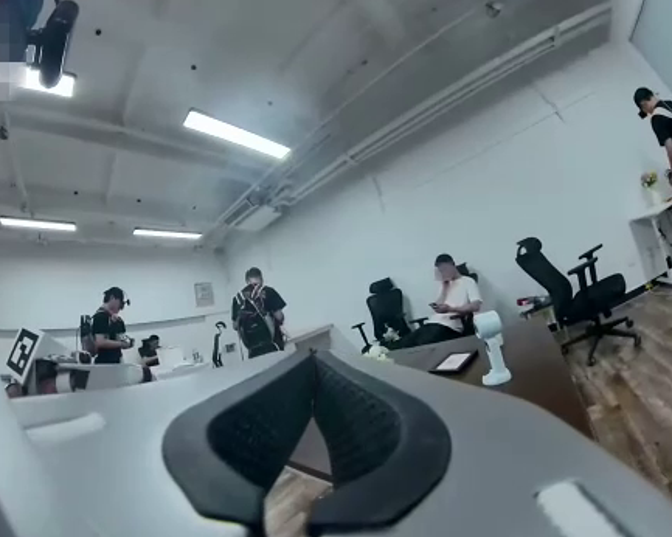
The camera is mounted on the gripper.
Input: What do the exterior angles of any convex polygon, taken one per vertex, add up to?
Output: They always add up to 360 degrees.
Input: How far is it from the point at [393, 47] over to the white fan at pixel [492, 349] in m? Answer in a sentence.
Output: The real-world distance between the point at [393, 47] and the white fan at pixel [492, 349] is approximately 3.46m.
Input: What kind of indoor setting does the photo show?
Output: An office or workroom
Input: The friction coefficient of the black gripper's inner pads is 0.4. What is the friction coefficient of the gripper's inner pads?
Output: 0.4
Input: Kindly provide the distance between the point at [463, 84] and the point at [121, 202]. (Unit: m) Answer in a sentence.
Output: From the point at [463, 84] to the point at [121, 202] it is 5.30m.
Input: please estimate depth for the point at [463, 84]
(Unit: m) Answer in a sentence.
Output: Relative to the camera, the point at [463, 84] sits at a depth of 1.89m.
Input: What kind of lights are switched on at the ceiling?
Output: Bright white rectangular panel lights
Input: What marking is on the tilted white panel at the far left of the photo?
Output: It has a bold black-and-white square marker pattern.
